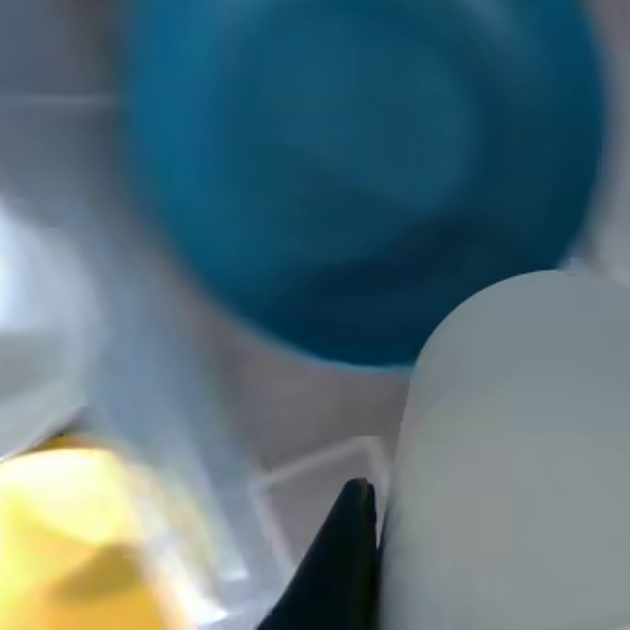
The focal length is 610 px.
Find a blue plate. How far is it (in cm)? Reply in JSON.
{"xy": [368, 90], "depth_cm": 28.3}
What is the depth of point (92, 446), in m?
0.299
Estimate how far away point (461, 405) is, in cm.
8.7
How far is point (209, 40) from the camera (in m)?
0.259
